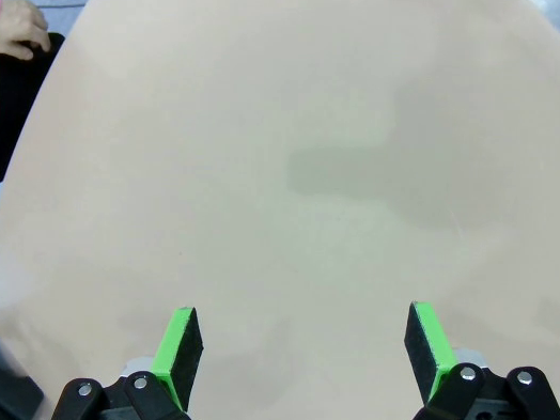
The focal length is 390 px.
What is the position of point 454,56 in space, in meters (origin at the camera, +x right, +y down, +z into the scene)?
(0.115, -0.102, 0.223)

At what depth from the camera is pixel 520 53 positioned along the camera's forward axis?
20.8 cm

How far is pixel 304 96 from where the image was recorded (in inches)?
10.19

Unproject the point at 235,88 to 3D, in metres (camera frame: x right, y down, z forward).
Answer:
(-0.033, -0.088, 0.270)

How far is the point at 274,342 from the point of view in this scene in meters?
0.315

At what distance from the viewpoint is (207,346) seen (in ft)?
1.104

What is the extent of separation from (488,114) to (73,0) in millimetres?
1744

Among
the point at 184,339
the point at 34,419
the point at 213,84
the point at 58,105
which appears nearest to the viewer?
the point at 184,339

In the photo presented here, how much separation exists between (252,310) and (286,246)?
6.6cm

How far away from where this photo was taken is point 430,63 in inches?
9.03

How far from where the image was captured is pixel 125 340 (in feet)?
1.205

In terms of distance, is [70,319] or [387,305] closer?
[387,305]

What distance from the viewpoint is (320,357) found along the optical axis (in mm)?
306

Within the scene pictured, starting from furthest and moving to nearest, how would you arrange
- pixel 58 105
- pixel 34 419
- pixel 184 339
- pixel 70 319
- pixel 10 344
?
pixel 34 419, pixel 10 344, pixel 70 319, pixel 58 105, pixel 184 339

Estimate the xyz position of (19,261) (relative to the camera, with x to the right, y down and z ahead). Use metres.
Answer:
(-0.318, 0.063, 0.394)

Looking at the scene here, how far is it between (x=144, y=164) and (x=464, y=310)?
280 millimetres

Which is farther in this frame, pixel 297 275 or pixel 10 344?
pixel 10 344

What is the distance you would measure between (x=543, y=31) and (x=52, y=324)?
56.4 cm

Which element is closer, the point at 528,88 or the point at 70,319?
the point at 528,88

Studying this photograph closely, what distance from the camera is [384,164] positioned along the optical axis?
0.255 meters

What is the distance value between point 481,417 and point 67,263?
39.6cm

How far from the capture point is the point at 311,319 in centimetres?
30.0

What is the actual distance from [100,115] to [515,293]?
0.370m
